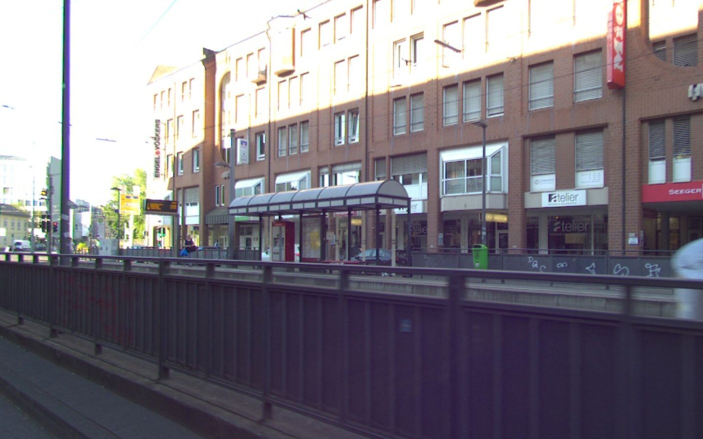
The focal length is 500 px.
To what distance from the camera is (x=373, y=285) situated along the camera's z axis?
14.1m

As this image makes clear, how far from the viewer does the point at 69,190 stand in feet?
21.6

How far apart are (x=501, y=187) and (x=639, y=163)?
6.15 meters

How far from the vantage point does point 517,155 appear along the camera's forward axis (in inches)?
909

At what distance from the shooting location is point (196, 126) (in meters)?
45.9

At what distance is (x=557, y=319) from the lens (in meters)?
9.00

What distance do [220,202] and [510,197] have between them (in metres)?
27.9

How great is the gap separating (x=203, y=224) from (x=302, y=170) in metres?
13.6

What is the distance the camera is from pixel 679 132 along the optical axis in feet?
61.1

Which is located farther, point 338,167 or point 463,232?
point 338,167

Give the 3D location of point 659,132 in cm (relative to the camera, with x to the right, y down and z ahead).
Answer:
(1235, -341, 1915)

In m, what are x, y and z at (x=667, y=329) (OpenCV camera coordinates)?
(5.15, 1.75, 7.70)

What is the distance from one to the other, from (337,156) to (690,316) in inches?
985

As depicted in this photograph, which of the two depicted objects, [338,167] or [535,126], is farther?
[338,167]

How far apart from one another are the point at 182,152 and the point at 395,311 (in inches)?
1589

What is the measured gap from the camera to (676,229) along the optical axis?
28225 mm

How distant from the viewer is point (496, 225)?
102 feet

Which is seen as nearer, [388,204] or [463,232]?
[388,204]

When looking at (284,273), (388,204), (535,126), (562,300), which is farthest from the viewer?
(535,126)

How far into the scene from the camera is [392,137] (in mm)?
28738

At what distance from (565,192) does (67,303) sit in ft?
66.4

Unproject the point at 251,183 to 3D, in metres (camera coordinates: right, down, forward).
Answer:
(-7.46, -2.61, 38.32)

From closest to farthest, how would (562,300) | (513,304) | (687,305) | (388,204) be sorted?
(687,305) → (562,300) → (513,304) → (388,204)
